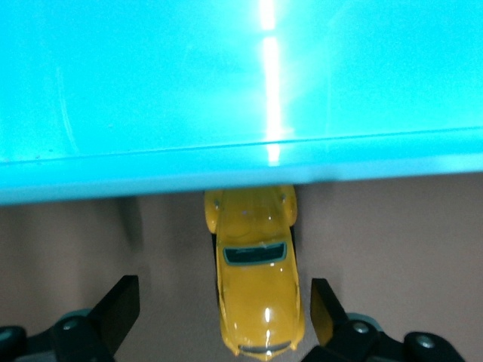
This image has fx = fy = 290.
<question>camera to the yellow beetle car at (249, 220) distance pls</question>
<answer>Around 5.6 inches.</answer>
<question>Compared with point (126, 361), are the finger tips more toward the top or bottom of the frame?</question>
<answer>The finger tips are nearer the top of the frame than point (126, 361).</answer>
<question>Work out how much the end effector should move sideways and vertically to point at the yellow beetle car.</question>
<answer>Jog 0.5 inches to the right and 1.8 inches up.</answer>
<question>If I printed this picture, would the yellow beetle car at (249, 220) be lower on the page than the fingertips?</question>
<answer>No.</answer>
